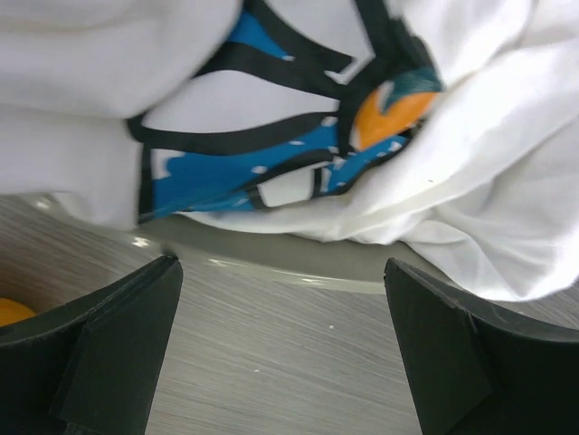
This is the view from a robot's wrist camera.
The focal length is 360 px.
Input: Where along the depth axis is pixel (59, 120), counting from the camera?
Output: 8.3 cm
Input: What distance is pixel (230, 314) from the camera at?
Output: 25.5 cm
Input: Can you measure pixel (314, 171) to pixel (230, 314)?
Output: 16.4 cm
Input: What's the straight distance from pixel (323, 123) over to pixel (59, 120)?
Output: 6.8 cm
